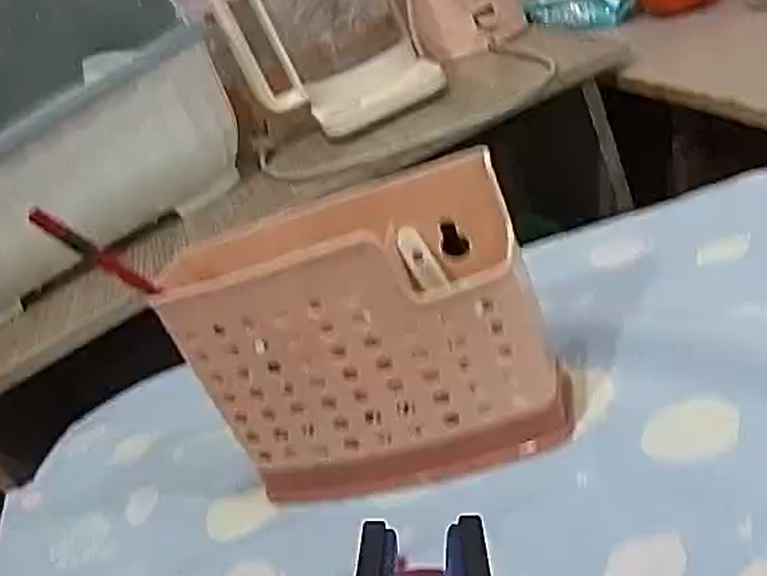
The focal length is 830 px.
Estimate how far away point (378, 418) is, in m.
0.43
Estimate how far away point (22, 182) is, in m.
0.73
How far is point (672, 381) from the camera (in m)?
0.43
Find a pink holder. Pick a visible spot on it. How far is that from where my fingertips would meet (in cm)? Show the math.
Where the fingertips would meet: pixel (429, 575), depth: about 12.9 cm
Pink holder: pixel (352, 378), depth: about 41.8 cm
Ahead = object depth - fingertip depth = 41.8 - 12.9 = 28.9 cm
Right of the fingertips: about -3.6 cm
Down from the fingertips: about -2.0 cm
Distance = sqrt(ahead^2 + right^2 + down^2) = sqrt(28.9^2 + (-3.6)^2 + (-2.0)^2) = 29.2 cm
